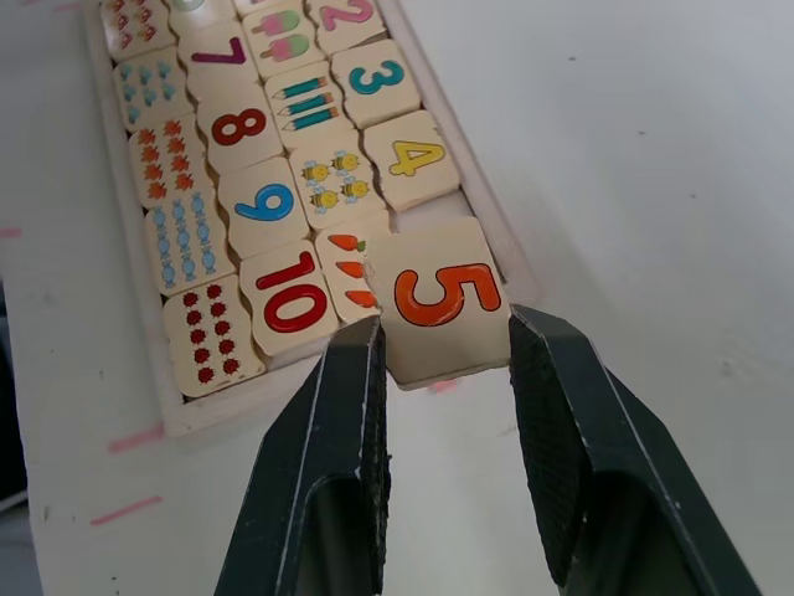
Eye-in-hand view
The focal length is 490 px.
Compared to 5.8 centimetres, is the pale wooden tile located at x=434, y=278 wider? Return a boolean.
false
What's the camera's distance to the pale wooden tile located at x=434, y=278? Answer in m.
~0.103 metres
